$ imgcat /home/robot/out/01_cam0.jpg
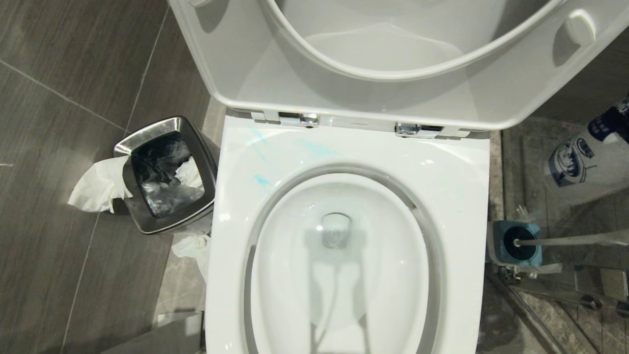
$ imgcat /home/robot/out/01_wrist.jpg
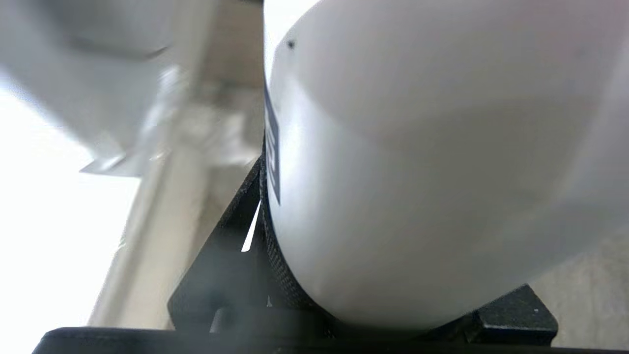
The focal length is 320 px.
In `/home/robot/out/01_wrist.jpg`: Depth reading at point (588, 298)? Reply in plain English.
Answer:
67.0 cm from the camera.
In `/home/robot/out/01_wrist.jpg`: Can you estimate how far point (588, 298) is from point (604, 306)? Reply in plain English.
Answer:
Estimated: 3.1 cm.
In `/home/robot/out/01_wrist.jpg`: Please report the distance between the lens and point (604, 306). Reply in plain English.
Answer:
Its depth is about 66.3 cm.
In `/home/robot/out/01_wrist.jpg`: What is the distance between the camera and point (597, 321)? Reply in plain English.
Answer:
Looks like 65.2 cm.
